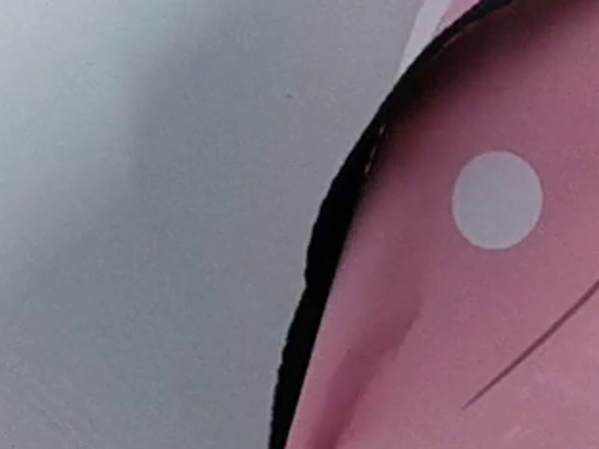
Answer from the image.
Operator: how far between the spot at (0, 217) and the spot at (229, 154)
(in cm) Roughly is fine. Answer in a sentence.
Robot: Measured in 3D, the distance from the spot at (0, 217) to the spot at (229, 154) is 7 cm.
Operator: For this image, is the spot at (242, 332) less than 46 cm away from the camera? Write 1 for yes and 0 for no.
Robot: 1
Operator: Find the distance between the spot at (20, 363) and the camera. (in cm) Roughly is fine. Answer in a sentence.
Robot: The distance between the lens and the spot at (20, 363) is 17 cm.
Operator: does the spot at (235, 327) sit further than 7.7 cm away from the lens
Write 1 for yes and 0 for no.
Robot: 1
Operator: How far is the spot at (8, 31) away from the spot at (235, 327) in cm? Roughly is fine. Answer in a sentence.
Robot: The direct distance between the spot at (8, 31) and the spot at (235, 327) works out to 11 cm.
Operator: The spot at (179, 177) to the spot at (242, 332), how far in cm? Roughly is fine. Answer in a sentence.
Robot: Between the spot at (179, 177) and the spot at (242, 332), the distance is 5 cm.
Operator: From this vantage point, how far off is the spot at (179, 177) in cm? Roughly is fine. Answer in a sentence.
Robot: The range from the camera to the spot at (179, 177) is 19 cm.
